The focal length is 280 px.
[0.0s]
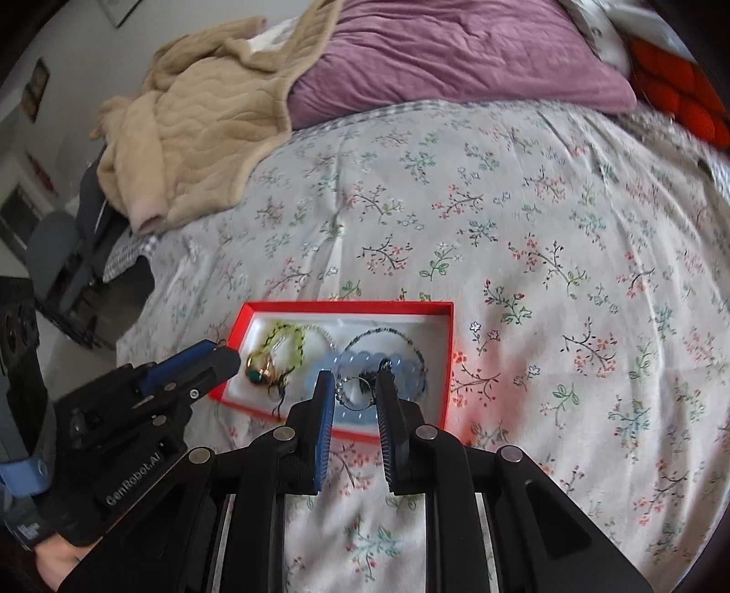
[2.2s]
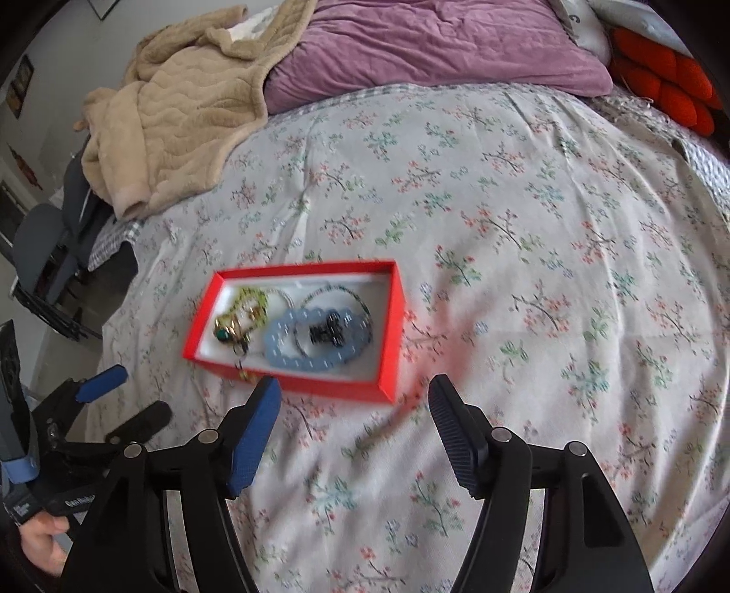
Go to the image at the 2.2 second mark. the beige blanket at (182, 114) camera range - 19.7 inches.
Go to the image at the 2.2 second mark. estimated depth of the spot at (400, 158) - 12.6 inches.
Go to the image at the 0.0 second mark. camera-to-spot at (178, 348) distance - 13.2 inches.
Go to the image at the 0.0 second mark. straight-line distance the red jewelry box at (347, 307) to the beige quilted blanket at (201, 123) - 28.4 inches.
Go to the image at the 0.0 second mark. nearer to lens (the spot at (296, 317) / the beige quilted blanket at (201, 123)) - The spot at (296, 317).
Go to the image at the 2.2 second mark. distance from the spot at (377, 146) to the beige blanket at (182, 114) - 23.6 inches.
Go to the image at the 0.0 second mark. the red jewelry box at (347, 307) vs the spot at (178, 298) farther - The spot at (178, 298).
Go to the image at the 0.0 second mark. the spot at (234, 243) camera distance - 16.7 inches.
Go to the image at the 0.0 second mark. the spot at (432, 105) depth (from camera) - 15.3 inches.
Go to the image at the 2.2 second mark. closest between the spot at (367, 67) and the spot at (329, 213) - The spot at (329, 213).
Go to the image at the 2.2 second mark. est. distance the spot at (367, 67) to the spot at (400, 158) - 12.6 inches.
